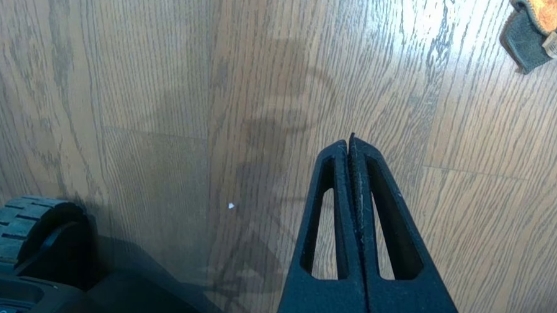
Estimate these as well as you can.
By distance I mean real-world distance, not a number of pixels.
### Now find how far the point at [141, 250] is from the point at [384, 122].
36.2 cm

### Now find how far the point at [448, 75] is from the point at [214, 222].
33.1 cm

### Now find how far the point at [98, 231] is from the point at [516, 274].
55.5 cm

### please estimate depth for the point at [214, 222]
51.9 cm

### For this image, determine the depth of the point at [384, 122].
44.1 cm

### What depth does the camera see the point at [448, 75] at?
41.4 cm

